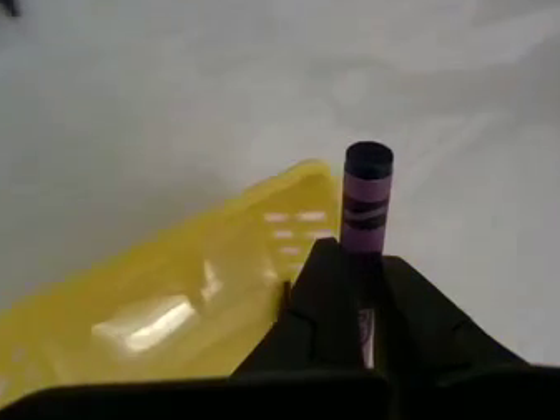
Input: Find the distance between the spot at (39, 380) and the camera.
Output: About 193 mm.
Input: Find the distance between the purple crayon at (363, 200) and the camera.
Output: About 106 mm.
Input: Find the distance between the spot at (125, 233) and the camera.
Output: About 206 mm.
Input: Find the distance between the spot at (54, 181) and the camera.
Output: About 196 mm.
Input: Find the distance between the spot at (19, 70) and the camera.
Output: About 191 mm.
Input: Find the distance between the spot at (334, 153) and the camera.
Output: About 245 mm.
